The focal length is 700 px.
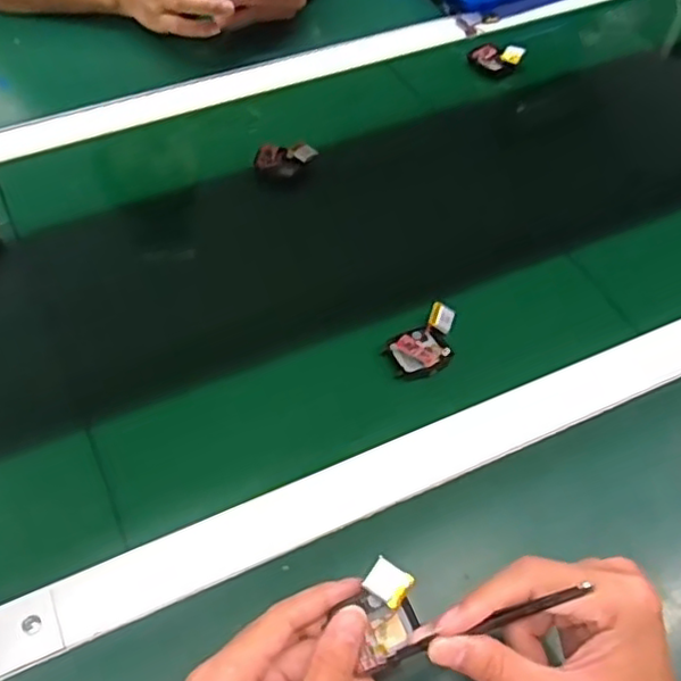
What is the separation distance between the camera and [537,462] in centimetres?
48.3

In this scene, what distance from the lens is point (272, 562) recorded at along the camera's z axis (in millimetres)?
427

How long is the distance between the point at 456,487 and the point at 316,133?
0.453 m

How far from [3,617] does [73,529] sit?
62mm

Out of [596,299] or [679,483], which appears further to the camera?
[596,299]

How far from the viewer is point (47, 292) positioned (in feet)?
1.834

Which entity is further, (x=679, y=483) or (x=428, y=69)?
(x=428, y=69)

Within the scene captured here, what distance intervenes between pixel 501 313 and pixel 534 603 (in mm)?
315

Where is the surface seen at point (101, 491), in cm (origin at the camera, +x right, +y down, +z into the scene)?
(-15.7, 9.9, 45.1)

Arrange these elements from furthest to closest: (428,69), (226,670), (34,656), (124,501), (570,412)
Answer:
(428,69) → (570,412) → (124,501) → (34,656) → (226,670)

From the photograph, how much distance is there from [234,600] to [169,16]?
0.564 meters

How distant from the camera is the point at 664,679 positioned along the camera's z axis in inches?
12.61

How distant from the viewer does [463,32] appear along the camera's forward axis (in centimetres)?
77.7

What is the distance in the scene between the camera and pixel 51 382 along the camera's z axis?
523mm

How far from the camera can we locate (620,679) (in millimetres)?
311

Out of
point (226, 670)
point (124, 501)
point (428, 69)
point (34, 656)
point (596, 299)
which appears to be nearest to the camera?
point (226, 670)

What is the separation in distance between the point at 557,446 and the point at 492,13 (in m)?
0.526

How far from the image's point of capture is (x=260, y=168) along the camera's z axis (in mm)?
631

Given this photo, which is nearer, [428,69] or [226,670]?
[226,670]

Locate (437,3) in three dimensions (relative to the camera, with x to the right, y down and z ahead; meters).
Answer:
(0.106, -0.376, 0.805)

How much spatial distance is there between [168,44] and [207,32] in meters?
0.081

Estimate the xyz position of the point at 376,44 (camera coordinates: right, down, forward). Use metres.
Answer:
(0.036, -0.306, 0.741)

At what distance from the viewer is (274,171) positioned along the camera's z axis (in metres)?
0.636
